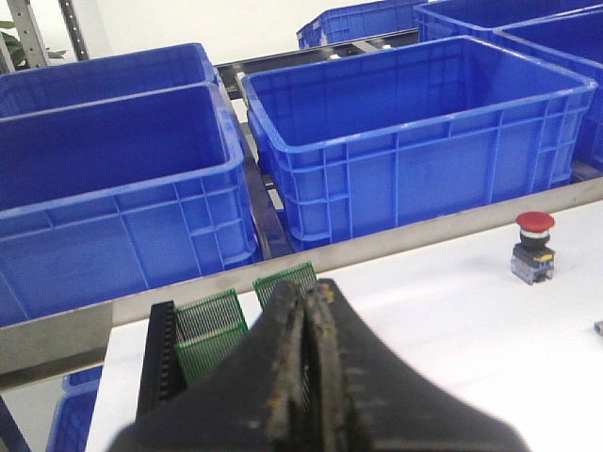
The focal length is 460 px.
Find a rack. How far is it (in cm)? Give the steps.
Position in the image: (162, 358)
Endpoints: (143, 358), (178, 363)
Size in the image = √((178 − 143)² + (363 − 358)²) = 35 px
Actual size ≈ 2.8 cm
Distance from the camera = focal length × actual size / size in the image = 460 × 2.8 / 35 = 36.8 cm
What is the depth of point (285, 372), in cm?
7.6
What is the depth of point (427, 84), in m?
0.864
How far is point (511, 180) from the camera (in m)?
0.641
